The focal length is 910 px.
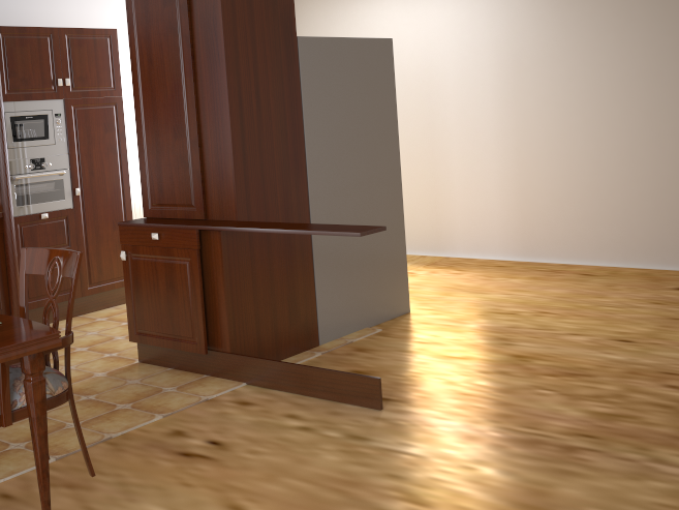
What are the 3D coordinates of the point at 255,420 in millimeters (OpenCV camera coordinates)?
(-371, 726, 4131)

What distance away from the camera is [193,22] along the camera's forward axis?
467 cm

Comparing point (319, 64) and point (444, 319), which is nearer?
point (319, 64)

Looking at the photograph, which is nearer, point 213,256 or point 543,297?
point 213,256

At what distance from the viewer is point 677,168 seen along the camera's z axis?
6575mm

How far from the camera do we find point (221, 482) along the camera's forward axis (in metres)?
3.49

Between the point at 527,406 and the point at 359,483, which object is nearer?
the point at 359,483

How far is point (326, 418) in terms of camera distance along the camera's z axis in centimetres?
409

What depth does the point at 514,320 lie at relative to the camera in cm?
558

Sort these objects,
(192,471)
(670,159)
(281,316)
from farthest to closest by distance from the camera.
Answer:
(670,159)
(281,316)
(192,471)

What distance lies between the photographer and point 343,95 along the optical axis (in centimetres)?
533

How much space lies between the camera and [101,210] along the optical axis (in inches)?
259

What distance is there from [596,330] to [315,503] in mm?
2523

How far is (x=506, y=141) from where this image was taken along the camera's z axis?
7.39 metres

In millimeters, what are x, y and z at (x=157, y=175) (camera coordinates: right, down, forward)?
(-1002, -439, 5007)

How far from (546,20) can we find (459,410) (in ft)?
13.1

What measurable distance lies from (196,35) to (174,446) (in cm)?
208

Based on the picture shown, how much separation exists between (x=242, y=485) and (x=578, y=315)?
2.84 m

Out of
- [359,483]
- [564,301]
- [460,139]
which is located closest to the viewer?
[359,483]

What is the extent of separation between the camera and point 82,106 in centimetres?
639

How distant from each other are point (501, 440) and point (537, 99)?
13.3 ft

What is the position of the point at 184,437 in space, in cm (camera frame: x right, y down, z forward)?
(-66, 77, 399)

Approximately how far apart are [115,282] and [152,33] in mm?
2409
